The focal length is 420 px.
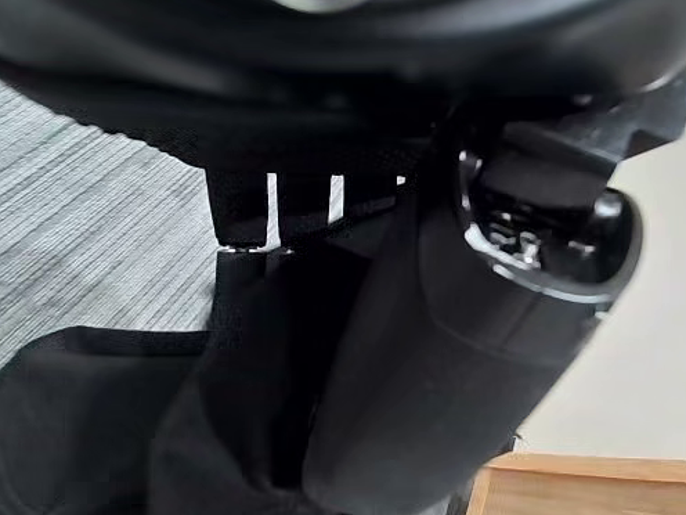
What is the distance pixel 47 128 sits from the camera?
0.566m

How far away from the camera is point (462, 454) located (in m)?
0.067

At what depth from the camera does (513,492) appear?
563 millimetres

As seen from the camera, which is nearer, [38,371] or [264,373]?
[264,373]

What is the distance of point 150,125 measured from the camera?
64mm

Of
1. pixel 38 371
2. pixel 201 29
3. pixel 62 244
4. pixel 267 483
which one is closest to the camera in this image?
pixel 201 29

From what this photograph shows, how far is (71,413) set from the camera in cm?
10.1

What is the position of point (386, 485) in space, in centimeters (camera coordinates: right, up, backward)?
(0.7, -3.9, -7.2)

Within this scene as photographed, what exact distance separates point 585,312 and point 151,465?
0.082m

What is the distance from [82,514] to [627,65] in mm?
126

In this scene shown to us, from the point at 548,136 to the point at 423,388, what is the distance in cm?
3.8

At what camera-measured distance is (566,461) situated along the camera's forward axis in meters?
0.529

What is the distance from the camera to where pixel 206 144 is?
0.070 meters

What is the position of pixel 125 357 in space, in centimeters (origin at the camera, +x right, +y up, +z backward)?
(-5.4, -2.5, -10.5)

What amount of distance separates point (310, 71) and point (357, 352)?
0.136 feet

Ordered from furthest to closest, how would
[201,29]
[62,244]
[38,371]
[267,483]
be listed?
1. [62,244]
2. [38,371]
3. [267,483]
4. [201,29]

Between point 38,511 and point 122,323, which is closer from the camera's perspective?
point 38,511

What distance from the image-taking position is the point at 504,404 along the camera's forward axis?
0.061 metres

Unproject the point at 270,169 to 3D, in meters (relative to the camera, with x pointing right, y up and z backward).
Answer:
(-0.015, 0.018, -0.084)

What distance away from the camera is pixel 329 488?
0.246 ft

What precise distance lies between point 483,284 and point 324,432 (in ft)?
0.132

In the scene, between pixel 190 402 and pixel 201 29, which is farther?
pixel 190 402
